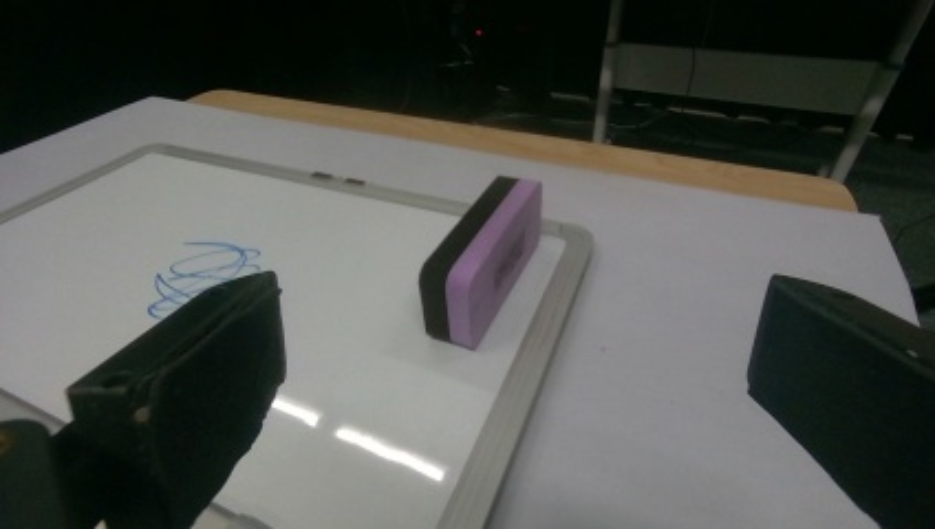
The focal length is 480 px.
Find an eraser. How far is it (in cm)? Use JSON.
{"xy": [473, 270], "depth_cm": 23.2}
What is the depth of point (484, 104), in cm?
210.3
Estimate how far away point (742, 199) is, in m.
0.379
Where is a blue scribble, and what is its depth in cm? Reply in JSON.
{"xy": [221, 263], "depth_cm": 32.7}
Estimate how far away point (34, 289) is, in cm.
31.5
